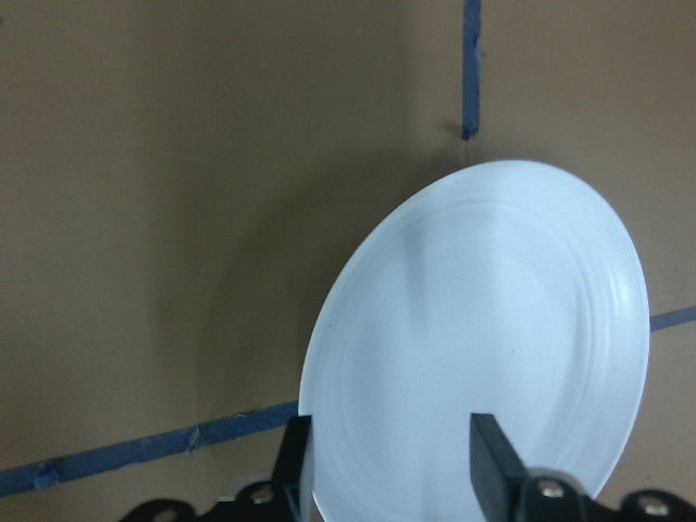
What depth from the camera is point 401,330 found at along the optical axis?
0.23 metres

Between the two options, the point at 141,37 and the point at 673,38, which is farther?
the point at 673,38

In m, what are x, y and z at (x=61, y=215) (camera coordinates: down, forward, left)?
(-0.016, 0.172, 0.099)

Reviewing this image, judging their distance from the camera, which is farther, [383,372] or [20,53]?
[383,372]

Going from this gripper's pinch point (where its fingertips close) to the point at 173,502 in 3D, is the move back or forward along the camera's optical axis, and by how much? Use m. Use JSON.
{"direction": "back", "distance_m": 0.053}

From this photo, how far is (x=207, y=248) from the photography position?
0.20 m

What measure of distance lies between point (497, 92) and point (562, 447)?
0.19 metres

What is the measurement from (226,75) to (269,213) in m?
0.05

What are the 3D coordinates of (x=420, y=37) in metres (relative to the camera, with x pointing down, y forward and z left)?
(-0.099, 0.222, -0.031)

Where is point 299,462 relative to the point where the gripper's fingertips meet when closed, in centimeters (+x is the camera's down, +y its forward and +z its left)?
(-0.7, -3.3, 2.5)

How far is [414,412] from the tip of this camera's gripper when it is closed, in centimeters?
8.6

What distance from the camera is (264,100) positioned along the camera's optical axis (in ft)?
0.64

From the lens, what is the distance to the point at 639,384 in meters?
0.28

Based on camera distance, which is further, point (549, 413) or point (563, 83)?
point (549, 413)

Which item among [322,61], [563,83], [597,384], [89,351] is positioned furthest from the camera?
[597,384]

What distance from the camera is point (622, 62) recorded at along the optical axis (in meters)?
0.28

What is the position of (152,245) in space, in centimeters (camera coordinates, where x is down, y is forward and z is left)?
(-0.7, 18.6, 7.3)

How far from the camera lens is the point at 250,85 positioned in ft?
0.63

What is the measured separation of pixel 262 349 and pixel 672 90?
0.28m

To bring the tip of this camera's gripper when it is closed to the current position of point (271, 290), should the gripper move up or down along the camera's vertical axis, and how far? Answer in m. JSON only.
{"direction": "up", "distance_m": 0.046}

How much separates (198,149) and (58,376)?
96 millimetres

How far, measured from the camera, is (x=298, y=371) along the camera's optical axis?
21.9 cm

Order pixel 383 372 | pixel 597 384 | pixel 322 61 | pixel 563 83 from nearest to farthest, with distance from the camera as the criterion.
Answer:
pixel 322 61, pixel 383 372, pixel 563 83, pixel 597 384

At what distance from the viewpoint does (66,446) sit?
183 millimetres

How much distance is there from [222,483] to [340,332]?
0.262ft

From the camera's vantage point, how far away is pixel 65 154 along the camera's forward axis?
0.557ft

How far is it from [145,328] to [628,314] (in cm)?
24.4
